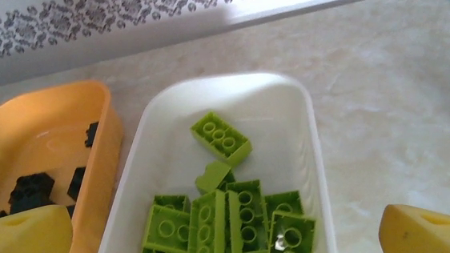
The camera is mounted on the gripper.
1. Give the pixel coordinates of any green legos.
[220, 220]
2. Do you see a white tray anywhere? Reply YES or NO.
YES.
